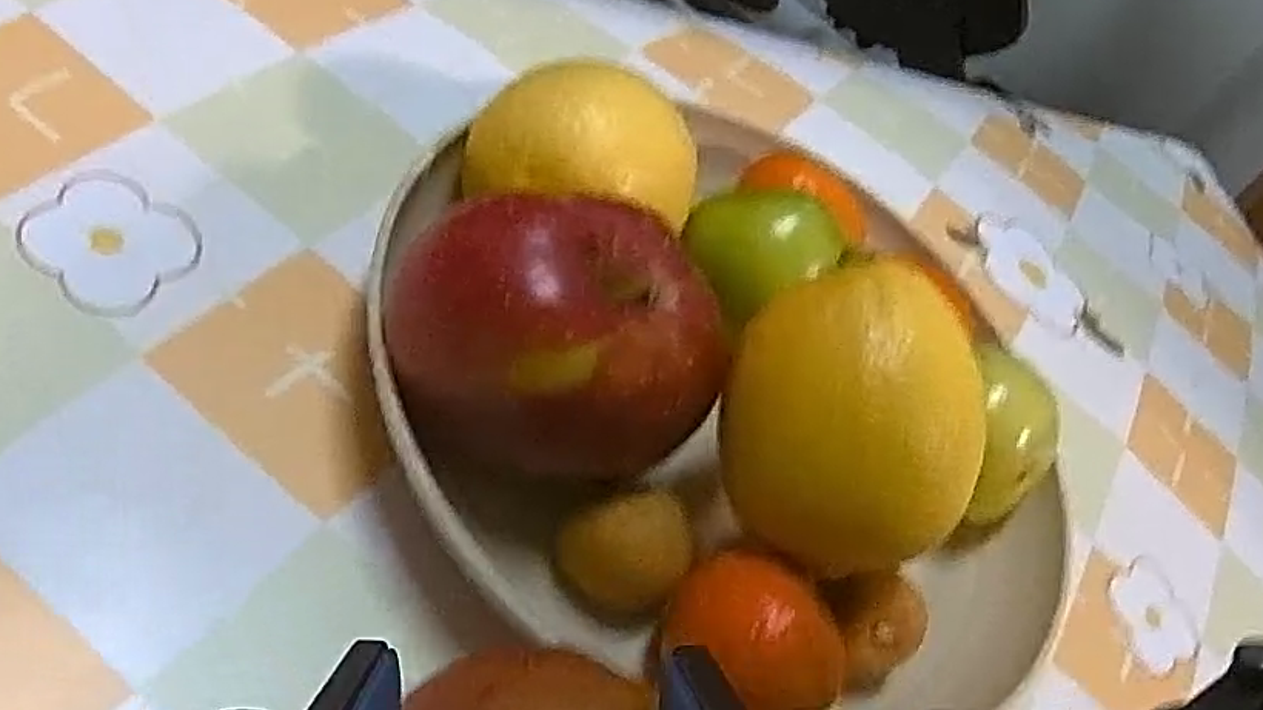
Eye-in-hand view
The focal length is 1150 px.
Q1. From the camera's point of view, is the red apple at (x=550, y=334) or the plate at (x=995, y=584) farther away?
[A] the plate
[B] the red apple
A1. [A] the plate

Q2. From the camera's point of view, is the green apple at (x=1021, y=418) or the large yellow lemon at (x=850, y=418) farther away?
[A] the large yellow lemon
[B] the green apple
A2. [B] the green apple

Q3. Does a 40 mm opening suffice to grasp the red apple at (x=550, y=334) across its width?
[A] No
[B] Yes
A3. [A] No

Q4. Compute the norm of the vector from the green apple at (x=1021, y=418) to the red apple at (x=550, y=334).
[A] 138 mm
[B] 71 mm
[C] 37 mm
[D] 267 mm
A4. [A] 138 mm

